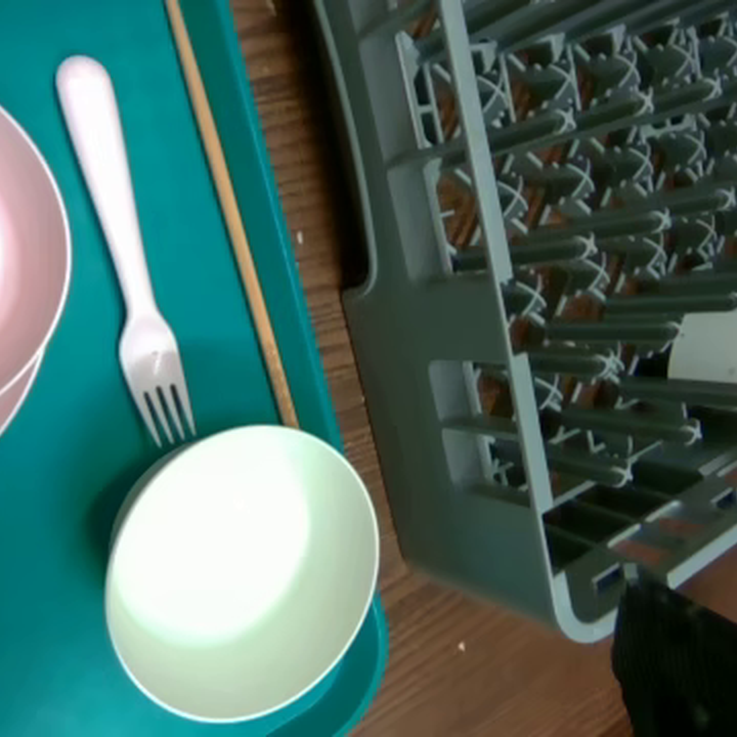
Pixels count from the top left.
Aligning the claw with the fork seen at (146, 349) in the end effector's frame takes 65mm left and 43mm down.
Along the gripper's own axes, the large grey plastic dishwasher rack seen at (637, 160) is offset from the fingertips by 193mm right, 13mm up and 323mm forward.
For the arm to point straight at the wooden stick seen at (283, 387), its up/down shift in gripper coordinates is 73mm down.
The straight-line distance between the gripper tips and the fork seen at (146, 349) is 200mm.
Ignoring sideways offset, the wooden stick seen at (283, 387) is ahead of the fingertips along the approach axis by 207mm.
